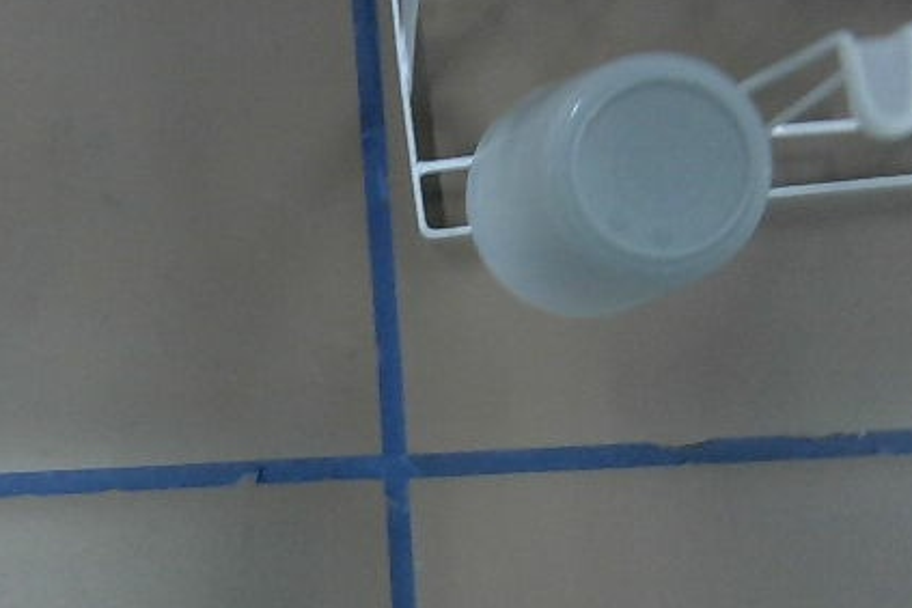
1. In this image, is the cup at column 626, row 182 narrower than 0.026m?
No.
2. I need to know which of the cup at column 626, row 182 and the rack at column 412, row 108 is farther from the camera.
The rack.
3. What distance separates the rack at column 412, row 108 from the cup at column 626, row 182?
Approximately 16.9cm.
